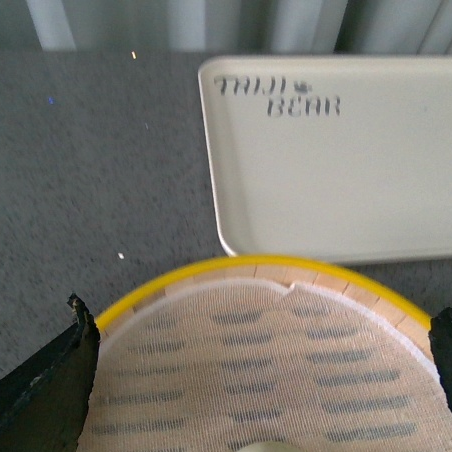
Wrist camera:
**Is the tray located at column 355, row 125 on the left or right of the gripper as seen in the photo?
a. left
b. right**
b

**Please tell me the depth of the tray as seen from the camera.
a. 28 inches
b. 16 inches**
b

